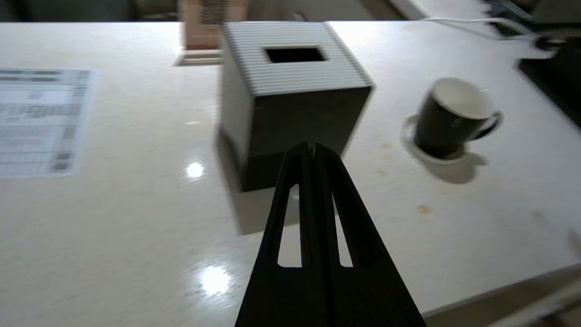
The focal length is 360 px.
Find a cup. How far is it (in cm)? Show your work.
Location: (458, 109)
Endpoints: (416, 145), (483, 91)
Apparent span = √((483 − 416)² + (145 − 91)²) = 86 px
Physical span ≈ 12.1 cm
Depth = focal length × physical span / apparent span = 360 × 12.1 / 86 = 50.7 cm
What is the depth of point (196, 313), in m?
0.352
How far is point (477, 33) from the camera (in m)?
0.853
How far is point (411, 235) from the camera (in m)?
0.457
